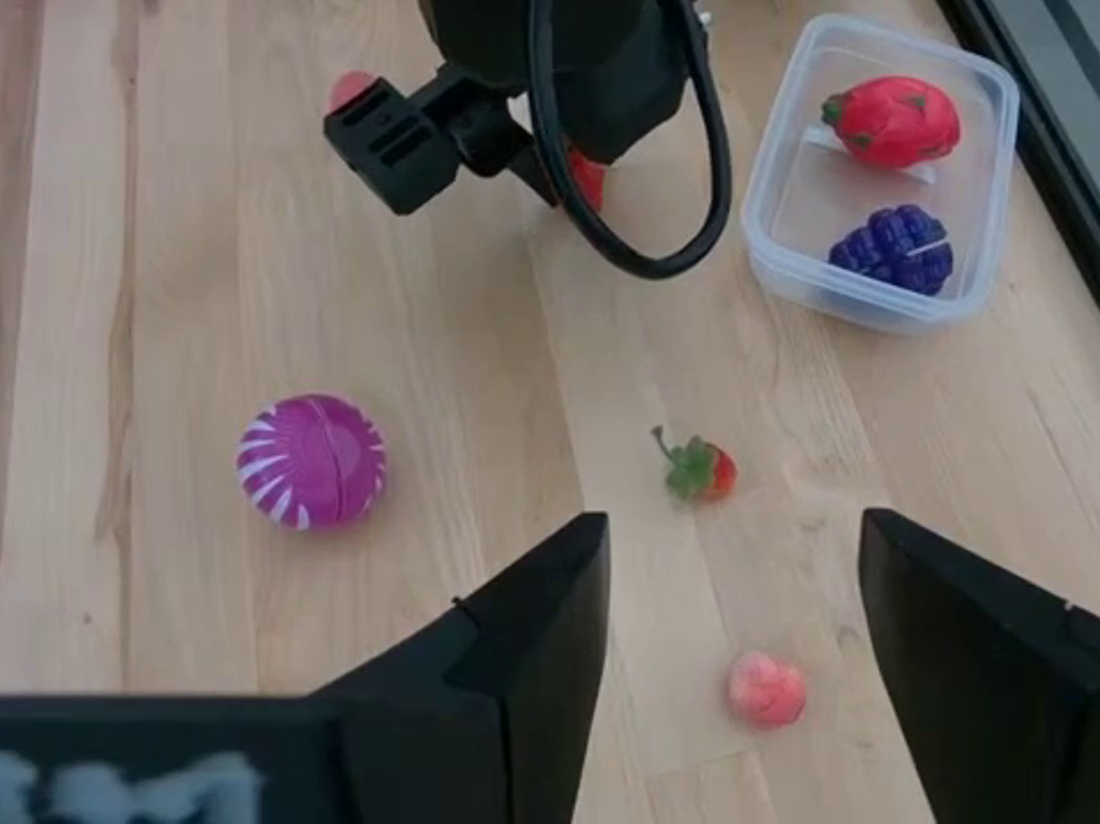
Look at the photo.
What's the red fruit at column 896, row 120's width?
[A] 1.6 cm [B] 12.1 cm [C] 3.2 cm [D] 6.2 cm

[D]

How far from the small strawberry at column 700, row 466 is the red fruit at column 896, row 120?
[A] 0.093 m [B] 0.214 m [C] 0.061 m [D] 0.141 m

[B]

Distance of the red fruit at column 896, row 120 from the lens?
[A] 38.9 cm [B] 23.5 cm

[A]

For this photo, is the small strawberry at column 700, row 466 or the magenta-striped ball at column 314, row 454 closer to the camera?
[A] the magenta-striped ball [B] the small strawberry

[A]

